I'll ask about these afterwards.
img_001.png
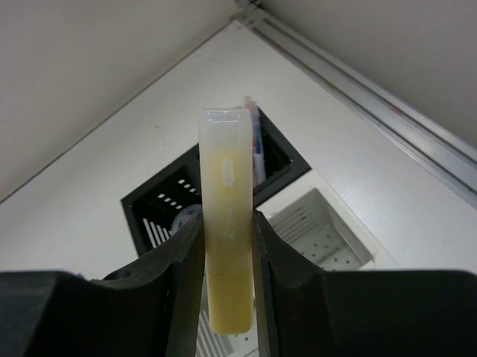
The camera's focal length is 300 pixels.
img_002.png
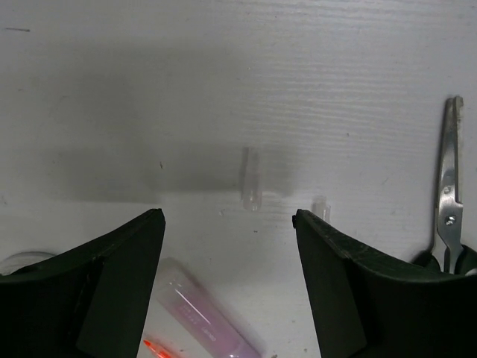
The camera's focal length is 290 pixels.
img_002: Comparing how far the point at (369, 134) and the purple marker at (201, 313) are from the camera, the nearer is the point at (369, 134).
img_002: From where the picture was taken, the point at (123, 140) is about 14 cm away.
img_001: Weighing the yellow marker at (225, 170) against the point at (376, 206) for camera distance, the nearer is the yellow marker at (225, 170).
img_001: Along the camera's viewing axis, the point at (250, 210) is 14 cm out.
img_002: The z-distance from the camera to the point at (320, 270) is 11 cm.
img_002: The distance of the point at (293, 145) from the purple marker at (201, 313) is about 12 cm.
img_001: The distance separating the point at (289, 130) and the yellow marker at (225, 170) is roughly 33 cm.
